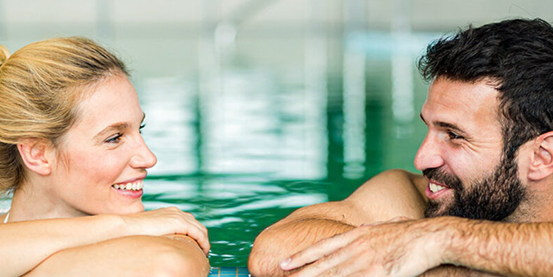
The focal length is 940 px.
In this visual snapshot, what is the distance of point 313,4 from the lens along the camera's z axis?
59.5 ft

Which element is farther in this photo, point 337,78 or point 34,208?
point 337,78

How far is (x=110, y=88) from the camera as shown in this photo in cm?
234

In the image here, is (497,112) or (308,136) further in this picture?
(308,136)

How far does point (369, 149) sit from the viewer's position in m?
5.22

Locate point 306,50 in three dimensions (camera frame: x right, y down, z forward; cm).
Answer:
(42, -122, 1310)

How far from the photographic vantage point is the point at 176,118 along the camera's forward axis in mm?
6406

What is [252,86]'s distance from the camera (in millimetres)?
8354

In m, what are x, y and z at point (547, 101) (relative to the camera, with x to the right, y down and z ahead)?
(0.66, -0.09, 2.30)

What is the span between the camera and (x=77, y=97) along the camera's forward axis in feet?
7.52

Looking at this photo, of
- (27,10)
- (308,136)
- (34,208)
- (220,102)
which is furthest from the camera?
(27,10)

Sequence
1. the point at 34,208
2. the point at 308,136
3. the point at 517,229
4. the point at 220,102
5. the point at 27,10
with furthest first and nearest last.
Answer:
the point at 27,10
the point at 220,102
the point at 308,136
the point at 34,208
the point at 517,229

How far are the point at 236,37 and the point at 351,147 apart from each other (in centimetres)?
1095

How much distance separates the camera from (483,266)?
208 cm

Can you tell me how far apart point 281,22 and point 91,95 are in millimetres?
16161

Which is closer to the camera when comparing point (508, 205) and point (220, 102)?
point (508, 205)

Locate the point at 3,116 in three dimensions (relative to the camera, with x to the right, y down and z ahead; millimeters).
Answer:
(-657, -53, 2279)

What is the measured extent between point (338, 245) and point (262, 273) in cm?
24

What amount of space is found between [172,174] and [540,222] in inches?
105

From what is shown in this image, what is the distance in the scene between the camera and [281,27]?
18318 mm

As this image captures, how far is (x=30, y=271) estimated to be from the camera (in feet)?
7.30

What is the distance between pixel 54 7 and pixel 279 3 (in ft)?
13.9

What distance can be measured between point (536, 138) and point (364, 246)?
547 mm
